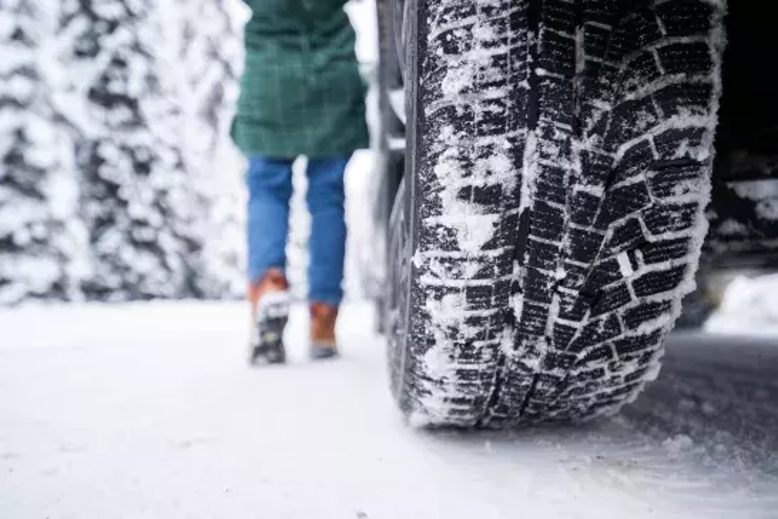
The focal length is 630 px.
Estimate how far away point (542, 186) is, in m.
0.895
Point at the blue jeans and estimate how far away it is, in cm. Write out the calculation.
Position in the image: (278, 221)
Edge pixels: (279, 158), (322, 301)
Size in the image = sqrt((322 - 279)^2 + (301 - 158)^2) = 149 px
Physical size: about 44.3 cm
Depth = focal length * physical size / size in the image = 630 * 44.3 / 149 = 187.3 cm
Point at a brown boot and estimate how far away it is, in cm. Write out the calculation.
Position in the image: (268, 318)
Edge pixels: (265, 362), (271, 270)
Size in the image = sqrt((271 - 265)^2 + (362 - 270)^2) = 92 px
Physical size: about 25.6 cm
Depth = focal length * physical size / size in the image = 630 * 25.6 / 92 = 175.3 cm
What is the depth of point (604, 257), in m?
0.911
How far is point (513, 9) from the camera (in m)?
0.877
